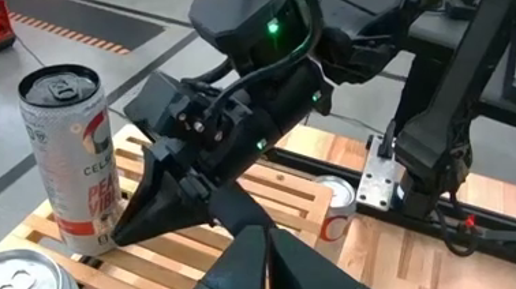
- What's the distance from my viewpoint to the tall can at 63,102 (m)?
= 0.289
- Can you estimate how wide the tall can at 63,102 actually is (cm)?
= 5.2
